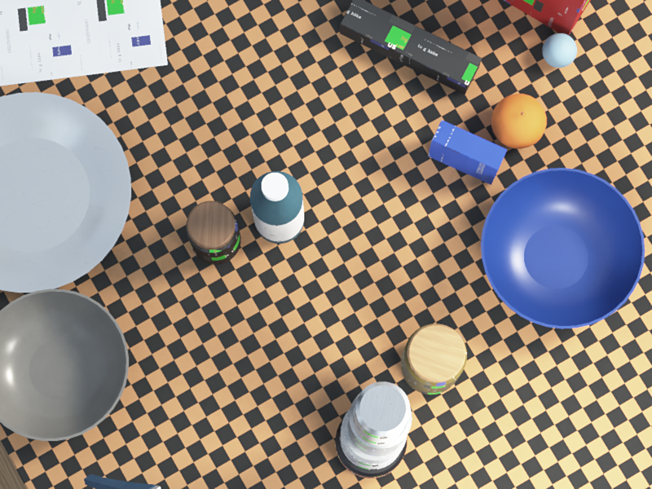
Does the bowl seen at <562, 248> or the can seen at <381, 413> sit farther from the camera? Format: JSON
Answer: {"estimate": "bowl"}
Can you tell how far the box seen at <466, 151> is from the camera? Use centimeters. Format: JSON
Answer: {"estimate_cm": 201}
How far from the camera would you say the bottle seen at <277, 207> is? Use centimeters. Format: JSON
Answer: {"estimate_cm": 192}
how far is the can seen at <381, 413> from the bottle seen at <277, 207> in real life
Use centimeters. Format: JSON
Answer: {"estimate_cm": 37}
How far is pixel <11, 168> from me, looking through this camera? Use centimeters. Format: JSON
Answer: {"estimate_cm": 209}
